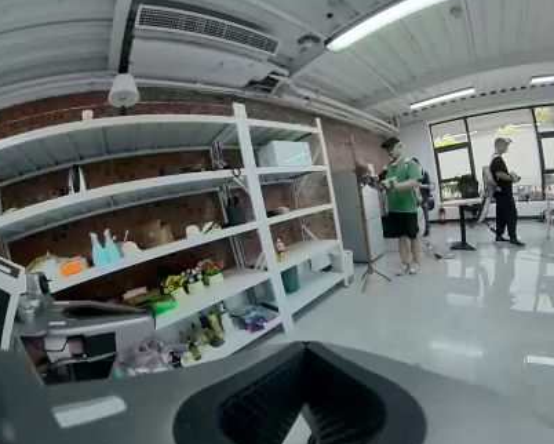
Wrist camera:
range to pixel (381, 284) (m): 2.06
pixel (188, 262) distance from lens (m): 1.84
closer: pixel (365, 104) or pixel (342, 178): pixel (342, 178)
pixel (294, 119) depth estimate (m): 2.85
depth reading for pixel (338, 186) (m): 2.97
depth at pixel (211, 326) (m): 1.52
